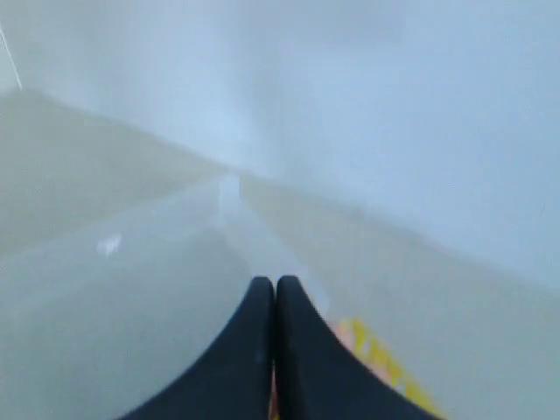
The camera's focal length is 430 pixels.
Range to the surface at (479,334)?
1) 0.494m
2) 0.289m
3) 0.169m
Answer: 1
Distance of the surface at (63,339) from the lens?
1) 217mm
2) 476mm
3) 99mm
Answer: 2
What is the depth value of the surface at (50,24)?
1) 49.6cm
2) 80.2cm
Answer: 2
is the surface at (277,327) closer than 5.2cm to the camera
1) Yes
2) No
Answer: 2
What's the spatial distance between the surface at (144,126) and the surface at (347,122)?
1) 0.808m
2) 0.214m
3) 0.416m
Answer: 3
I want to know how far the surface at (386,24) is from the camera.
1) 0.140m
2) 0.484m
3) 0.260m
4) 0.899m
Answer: 2
